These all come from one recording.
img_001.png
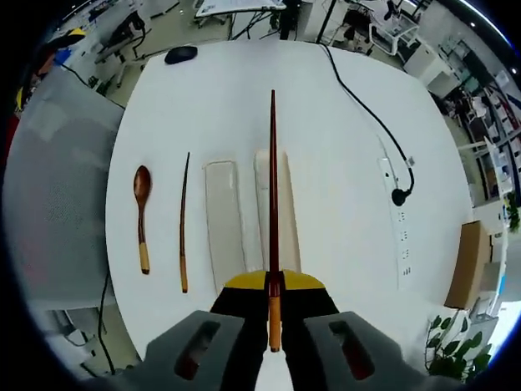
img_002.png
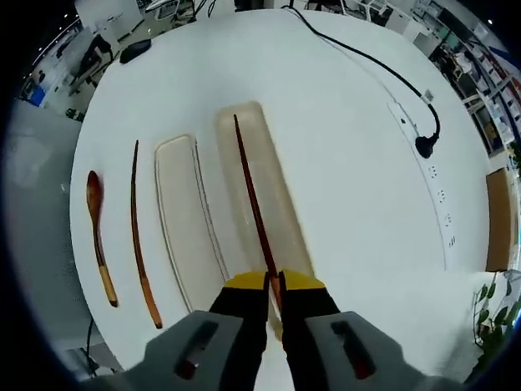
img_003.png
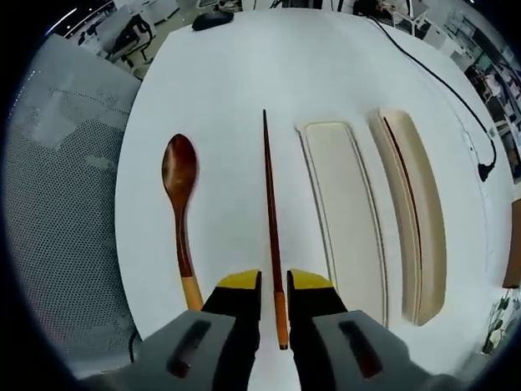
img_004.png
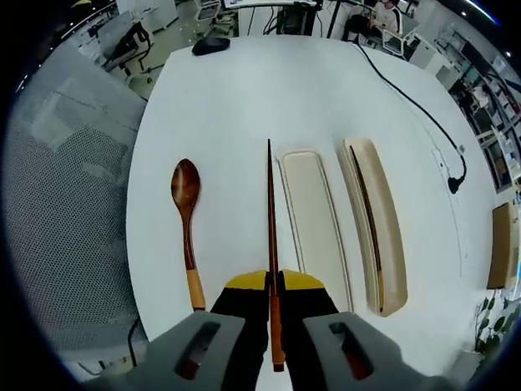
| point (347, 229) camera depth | 7.6 inches |
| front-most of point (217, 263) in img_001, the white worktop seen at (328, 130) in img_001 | point (217, 263) in img_001 |
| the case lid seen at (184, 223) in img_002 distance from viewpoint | 6.5 inches |
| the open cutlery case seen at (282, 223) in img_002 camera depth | 6.3 inches |
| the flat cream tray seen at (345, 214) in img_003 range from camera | 5.5 inches |
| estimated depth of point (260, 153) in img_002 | 7.0 inches |
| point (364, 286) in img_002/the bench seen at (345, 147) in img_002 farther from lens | the bench seen at (345, 147) in img_002 |
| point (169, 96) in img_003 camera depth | 7.7 inches |
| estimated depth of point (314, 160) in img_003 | 6.0 inches |
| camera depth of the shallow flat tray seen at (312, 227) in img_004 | 7.7 inches |
